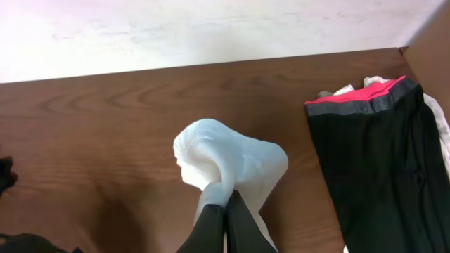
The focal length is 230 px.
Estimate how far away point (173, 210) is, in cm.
50.9
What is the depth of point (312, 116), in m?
0.591
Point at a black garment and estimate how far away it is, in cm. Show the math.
Pixel: (373, 154)
Opposite edges: (329, 191), (442, 158)
Apparent size = √((442 - 329)² + (191 - 158)²) = 118 px
Physical size ≈ 26.2 cm
Distance from the camera = focal length · physical size / apparent size = 230 · 26.2 / 118 = 51.1 cm
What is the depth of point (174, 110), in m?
0.632
